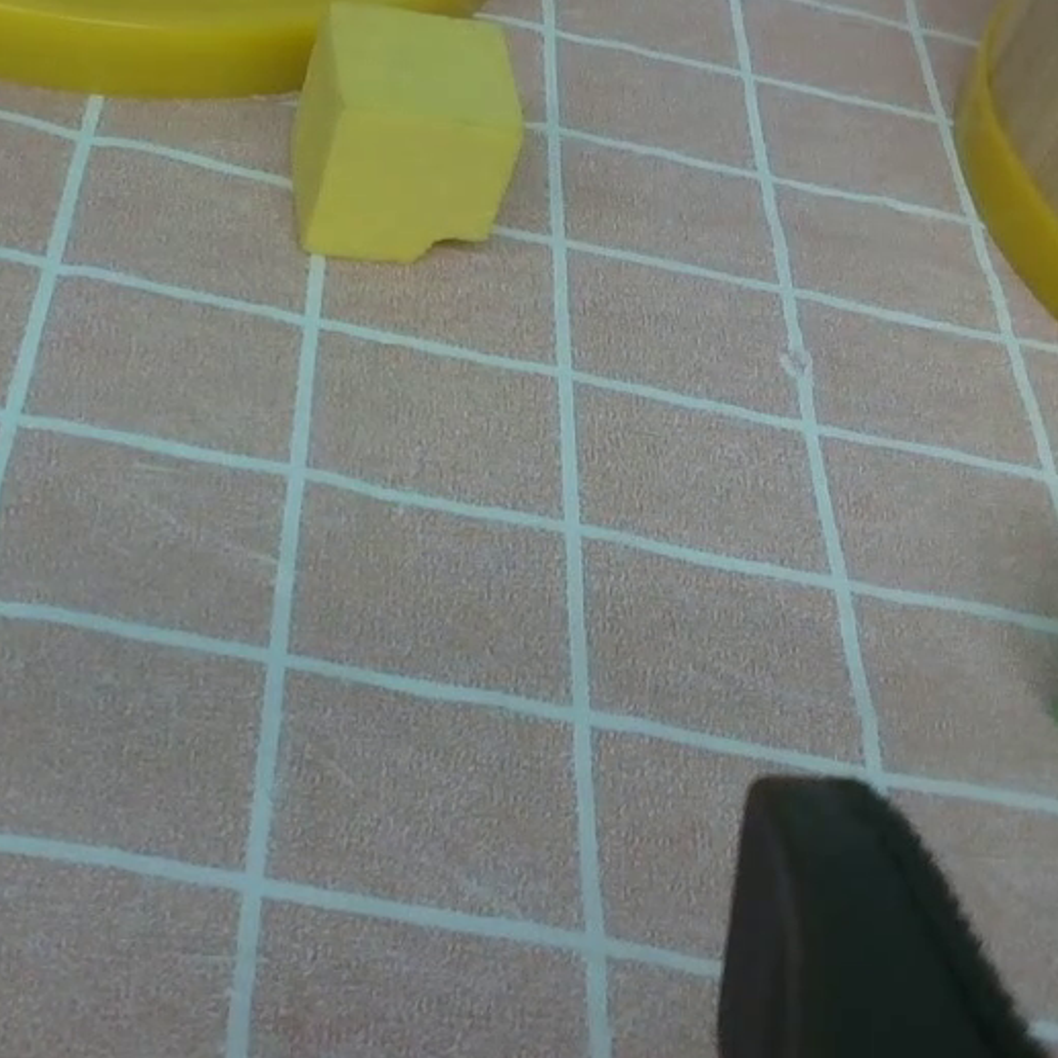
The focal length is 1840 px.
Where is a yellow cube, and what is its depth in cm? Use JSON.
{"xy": [408, 125], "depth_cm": 33.7}
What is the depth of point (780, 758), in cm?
29.8
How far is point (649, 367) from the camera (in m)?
0.359
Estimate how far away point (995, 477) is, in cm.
35.9
